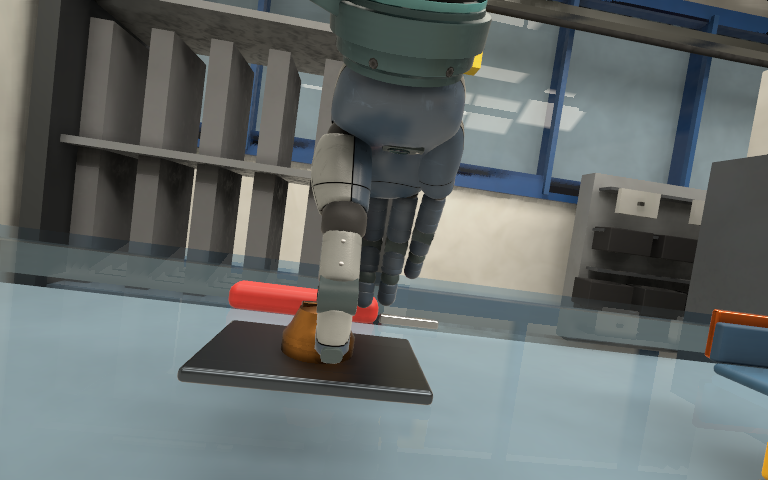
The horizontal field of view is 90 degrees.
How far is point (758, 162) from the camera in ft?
6.359

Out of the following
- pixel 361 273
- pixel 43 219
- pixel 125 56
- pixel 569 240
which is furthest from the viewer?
pixel 569 240

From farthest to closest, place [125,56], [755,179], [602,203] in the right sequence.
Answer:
1. [602,203]
2. [755,179]
3. [125,56]

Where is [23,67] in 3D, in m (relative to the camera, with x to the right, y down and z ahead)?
(-0.895, -0.428, 0.963)

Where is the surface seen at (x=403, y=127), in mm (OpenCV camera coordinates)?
(9, -50, 174)

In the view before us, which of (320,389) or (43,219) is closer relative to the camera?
(320,389)

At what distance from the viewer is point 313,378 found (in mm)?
199

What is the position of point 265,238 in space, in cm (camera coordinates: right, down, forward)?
(-34.6, -0.4, 113.5)

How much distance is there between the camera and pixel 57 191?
1.029 m

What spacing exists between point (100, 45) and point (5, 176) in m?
0.421

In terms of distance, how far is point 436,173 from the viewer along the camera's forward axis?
0.211m

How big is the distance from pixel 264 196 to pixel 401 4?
1054mm

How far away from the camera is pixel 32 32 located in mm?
975

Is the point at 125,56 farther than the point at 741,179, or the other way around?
the point at 741,179

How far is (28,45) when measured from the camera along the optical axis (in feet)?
3.179

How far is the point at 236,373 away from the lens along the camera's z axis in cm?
19.4

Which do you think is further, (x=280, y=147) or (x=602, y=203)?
(x=602, y=203)

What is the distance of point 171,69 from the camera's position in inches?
42.85

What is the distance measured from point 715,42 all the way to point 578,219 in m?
1.999

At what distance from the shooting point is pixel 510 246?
3863mm

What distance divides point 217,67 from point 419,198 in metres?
2.783

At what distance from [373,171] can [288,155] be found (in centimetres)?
113.7

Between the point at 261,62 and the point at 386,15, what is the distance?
1.409 m
